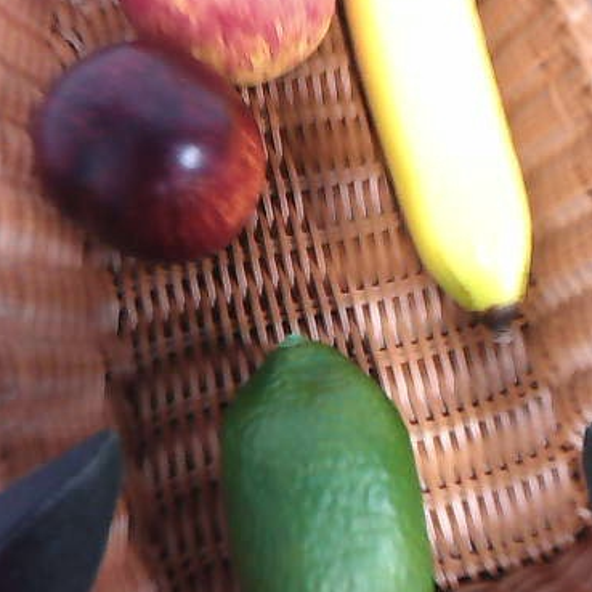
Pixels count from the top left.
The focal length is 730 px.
Which is nearer to bumping into the top border of the picture: the avocado or the dark red-purple fruit at [151, 148]?
the dark red-purple fruit

Is pulling the dark red-purple fruit at [151, 148] to the left in the photo a way to move it away from the banana?
yes

Seen from the camera, is the motion left or right when the hand shifts sideways from where the avocado is to where the banana is?
right

In standard pixel coordinates, does the dark red-purple fruit at [151, 148] have a smaller x-coordinate than the avocado?
yes

Which of the banana or the avocado would a wiper moving downward from the image's top border reach sooner?
the banana

